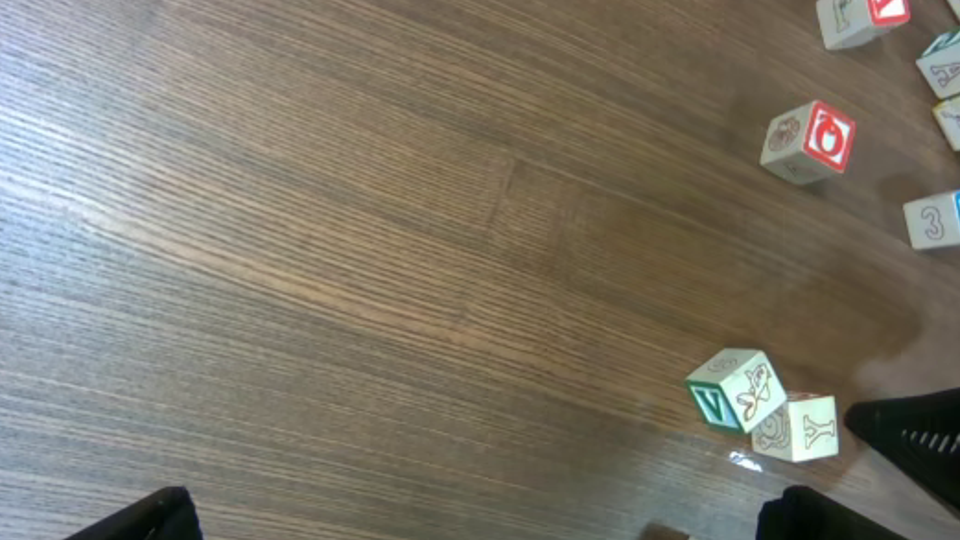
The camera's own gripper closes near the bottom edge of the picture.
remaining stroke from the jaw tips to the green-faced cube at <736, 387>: 0.168 metres
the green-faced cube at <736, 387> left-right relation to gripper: right
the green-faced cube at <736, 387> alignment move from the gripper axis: 0.118 metres right, then 0.087 metres down
